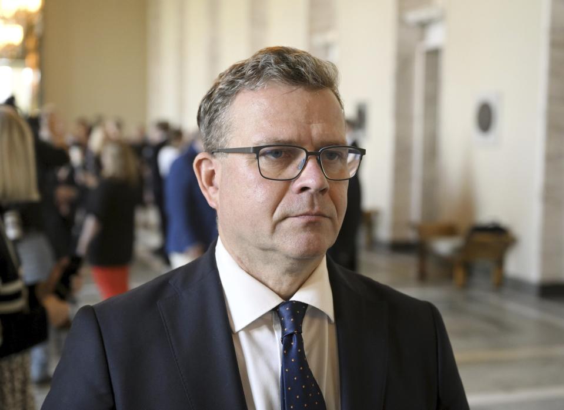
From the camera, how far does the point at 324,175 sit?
1.62 metres

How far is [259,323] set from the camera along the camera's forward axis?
5.66ft

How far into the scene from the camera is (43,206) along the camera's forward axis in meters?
4.89

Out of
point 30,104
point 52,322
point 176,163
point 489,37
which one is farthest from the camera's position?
point 30,104

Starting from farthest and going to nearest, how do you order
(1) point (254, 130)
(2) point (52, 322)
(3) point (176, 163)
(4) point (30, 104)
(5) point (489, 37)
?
(4) point (30, 104) → (5) point (489, 37) → (3) point (176, 163) → (2) point (52, 322) → (1) point (254, 130)

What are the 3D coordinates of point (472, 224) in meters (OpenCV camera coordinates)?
(3.04, 0.30, 10.98)

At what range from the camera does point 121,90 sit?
105 feet

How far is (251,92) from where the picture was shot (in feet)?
5.48

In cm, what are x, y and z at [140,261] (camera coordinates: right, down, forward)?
(-237, 95, 1156)

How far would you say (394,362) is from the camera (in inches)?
68.6

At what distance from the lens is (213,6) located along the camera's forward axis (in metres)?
23.9

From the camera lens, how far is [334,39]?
16109 mm

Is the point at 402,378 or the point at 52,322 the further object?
the point at 52,322

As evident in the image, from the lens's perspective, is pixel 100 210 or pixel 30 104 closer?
pixel 100 210

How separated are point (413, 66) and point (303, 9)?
447cm

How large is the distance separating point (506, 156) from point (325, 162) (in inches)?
354

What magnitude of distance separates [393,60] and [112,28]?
21821 mm

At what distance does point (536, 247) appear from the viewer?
9305 millimetres

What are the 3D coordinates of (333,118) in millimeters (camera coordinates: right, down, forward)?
(126, -212, 1685)

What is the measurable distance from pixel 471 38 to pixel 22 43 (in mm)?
15113

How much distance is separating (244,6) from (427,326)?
19657 mm

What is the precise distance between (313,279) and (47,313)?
231cm

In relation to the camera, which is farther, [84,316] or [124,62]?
[124,62]
